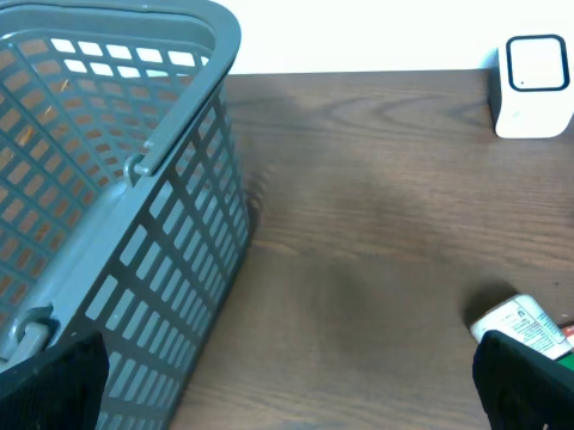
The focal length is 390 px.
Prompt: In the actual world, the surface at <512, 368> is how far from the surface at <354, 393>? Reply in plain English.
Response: A string stretched from the surface at <512, 368> to the surface at <354, 393> would measure 0.34 m.

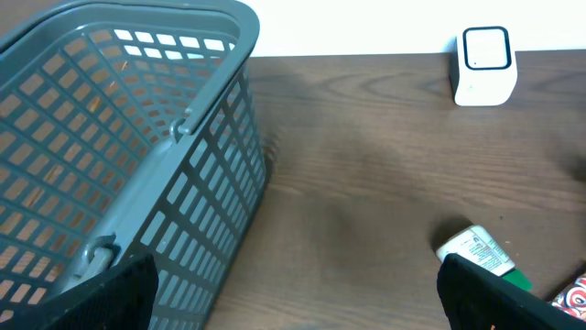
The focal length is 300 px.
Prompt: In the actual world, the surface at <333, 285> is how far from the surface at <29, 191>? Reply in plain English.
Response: A string stretched from the surface at <333, 285> to the surface at <29, 191> would measure 0.41 m.

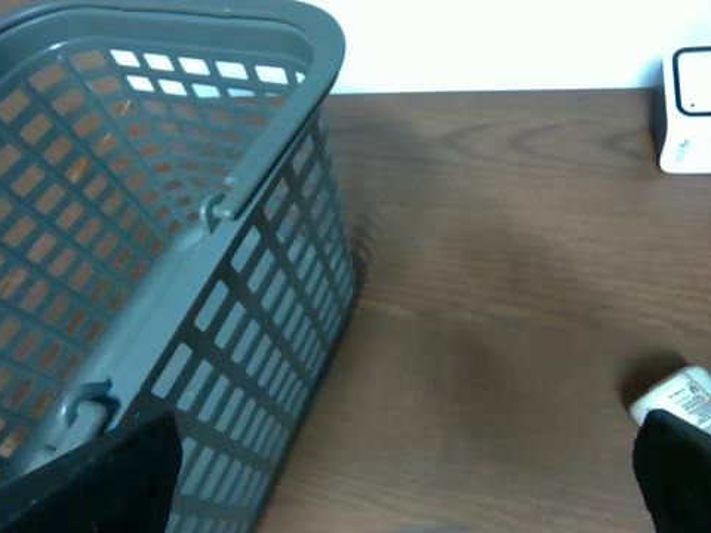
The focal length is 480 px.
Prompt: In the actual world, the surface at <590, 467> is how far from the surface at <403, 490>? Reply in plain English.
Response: A string stretched from the surface at <590, 467> to the surface at <403, 490> would measure 0.15 m.

